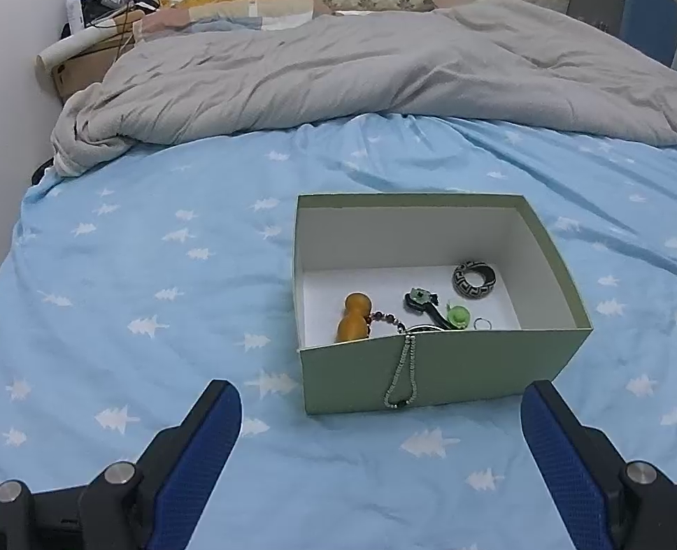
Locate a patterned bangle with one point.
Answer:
[473, 281]

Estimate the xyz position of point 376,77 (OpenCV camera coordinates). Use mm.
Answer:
(65, -365, 737)

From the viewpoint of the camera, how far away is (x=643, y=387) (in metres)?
0.376

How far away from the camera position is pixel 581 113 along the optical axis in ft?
2.526

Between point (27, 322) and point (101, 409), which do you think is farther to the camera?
point (27, 322)

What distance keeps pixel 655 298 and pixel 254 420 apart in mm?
520

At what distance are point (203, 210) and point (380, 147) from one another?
0.303 metres

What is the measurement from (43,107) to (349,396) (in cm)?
156.7

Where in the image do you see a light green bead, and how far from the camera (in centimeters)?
(457,316), 44.7 centimeters

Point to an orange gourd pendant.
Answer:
(356, 316)

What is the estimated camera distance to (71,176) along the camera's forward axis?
65.3 cm

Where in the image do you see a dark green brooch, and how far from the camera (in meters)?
[422, 300], 0.456 meters

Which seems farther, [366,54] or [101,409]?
[366,54]

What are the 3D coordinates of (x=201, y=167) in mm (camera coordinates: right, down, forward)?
(-222, -171, 657)

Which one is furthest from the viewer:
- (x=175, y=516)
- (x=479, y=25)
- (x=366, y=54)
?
(x=479, y=25)

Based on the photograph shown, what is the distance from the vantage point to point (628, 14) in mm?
1224

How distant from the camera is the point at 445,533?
0.961ft

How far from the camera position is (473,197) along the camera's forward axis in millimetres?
426

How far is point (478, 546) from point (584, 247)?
429 millimetres

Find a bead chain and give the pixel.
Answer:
(403, 370)

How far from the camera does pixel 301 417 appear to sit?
373 mm

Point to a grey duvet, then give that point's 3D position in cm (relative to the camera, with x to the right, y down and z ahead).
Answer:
[389,71], at (9.0, -38.1, 74.0)

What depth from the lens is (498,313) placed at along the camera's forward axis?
45.6 cm
